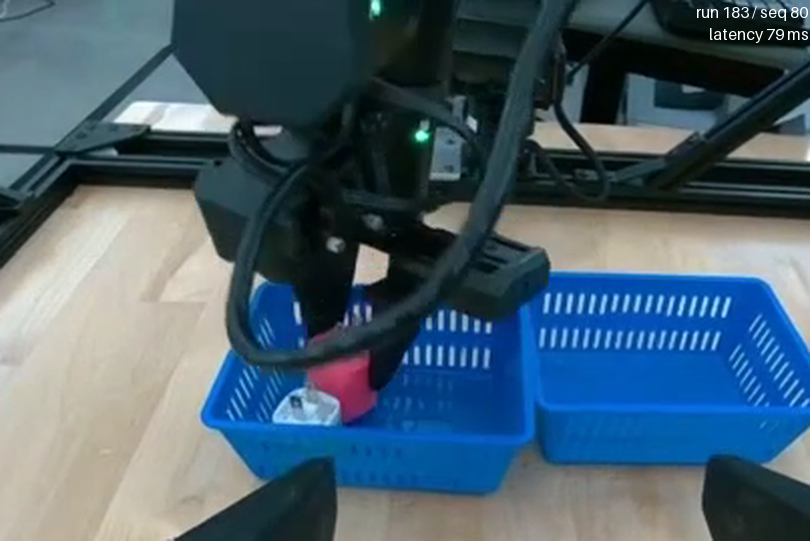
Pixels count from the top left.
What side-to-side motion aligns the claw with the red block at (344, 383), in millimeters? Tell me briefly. 69 millimeters to the left, approximately.
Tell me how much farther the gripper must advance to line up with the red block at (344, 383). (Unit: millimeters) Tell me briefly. 214 millimeters.
